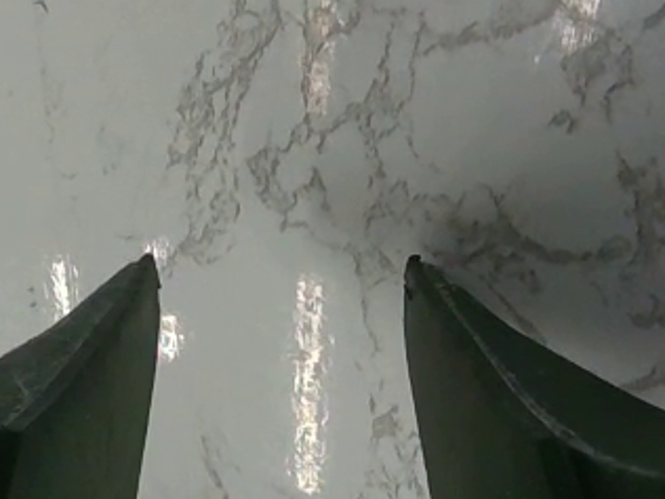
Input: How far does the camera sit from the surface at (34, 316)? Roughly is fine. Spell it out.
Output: twenty-six centimetres
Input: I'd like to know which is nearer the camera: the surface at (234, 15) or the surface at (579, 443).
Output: the surface at (579, 443)
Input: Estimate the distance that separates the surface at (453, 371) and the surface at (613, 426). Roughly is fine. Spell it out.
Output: three centimetres
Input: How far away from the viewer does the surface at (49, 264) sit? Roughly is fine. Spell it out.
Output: twenty-four centimetres
